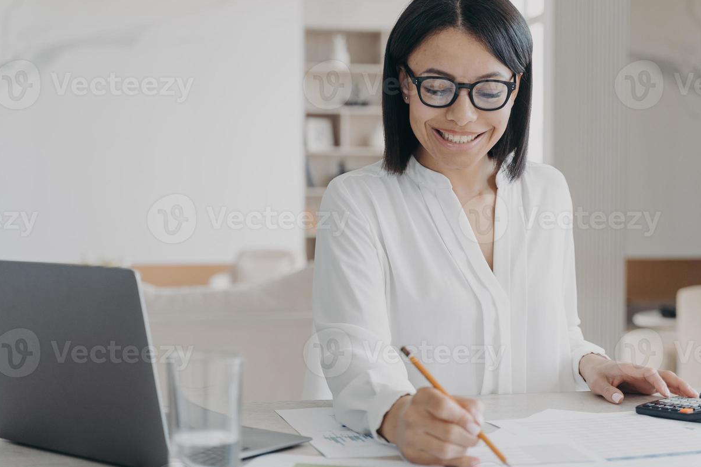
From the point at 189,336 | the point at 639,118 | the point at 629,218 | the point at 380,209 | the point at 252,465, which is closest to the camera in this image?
the point at 252,465

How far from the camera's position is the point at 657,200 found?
658cm

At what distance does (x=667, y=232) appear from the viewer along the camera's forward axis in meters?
6.61

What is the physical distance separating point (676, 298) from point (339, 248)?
5702mm

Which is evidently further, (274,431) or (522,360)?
(522,360)

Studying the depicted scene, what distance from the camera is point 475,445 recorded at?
971mm

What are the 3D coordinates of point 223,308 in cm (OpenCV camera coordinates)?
(-40, 24, 270)

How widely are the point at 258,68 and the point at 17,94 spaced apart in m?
1.84

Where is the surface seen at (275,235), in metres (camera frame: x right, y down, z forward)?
(-0.60, 0.01, 6.87)

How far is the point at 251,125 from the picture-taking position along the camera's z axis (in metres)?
6.79

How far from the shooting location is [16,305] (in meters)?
1.05

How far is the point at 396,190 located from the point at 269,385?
137cm

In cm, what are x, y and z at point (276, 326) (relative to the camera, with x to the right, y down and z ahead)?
(-23, 29, 271)

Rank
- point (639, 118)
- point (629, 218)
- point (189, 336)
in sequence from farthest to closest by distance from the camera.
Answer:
1. point (639, 118)
2. point (629, 218)
3. point (189, 336)

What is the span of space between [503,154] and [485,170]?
0.05 meters

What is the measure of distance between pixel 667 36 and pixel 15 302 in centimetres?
645

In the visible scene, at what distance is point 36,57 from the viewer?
21.6 ft

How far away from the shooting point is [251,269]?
6.03m

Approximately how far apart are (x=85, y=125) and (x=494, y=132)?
5.59m

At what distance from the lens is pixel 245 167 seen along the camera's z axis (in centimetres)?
679

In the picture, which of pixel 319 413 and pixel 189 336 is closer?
pixel 319 413

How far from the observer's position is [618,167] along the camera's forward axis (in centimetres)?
331

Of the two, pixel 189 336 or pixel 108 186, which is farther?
pixel 108 186
